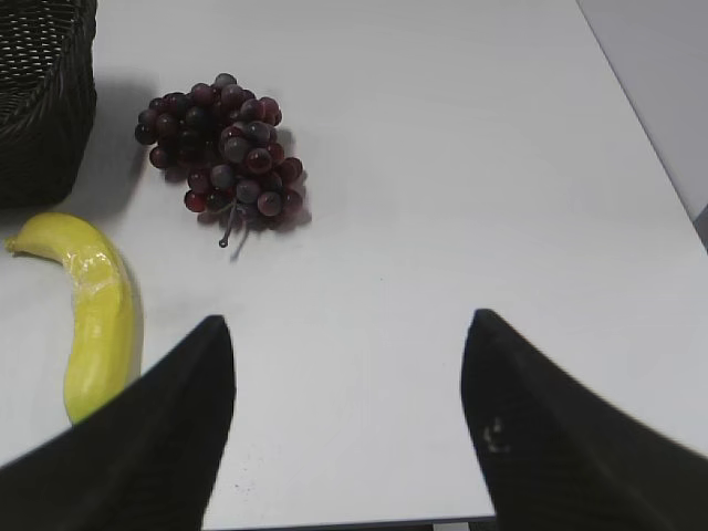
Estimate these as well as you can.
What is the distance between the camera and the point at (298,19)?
Close to 22.9in.
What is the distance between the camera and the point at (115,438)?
Close to 2.9in.
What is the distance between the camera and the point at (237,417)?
Close to 13.4in.
